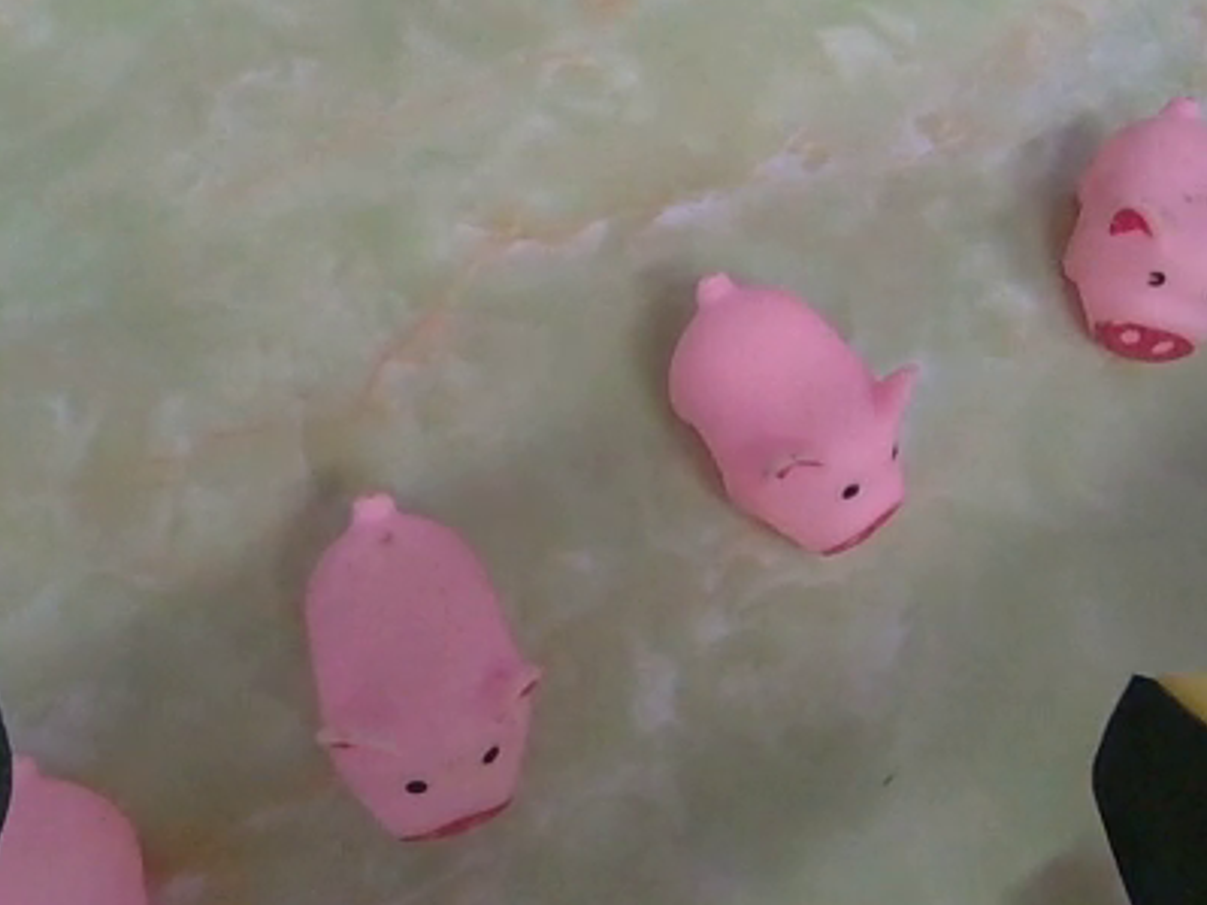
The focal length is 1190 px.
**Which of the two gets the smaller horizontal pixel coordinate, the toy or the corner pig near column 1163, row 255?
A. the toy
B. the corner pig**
A. the toy

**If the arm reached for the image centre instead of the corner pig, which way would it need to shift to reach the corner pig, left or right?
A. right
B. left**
A. right

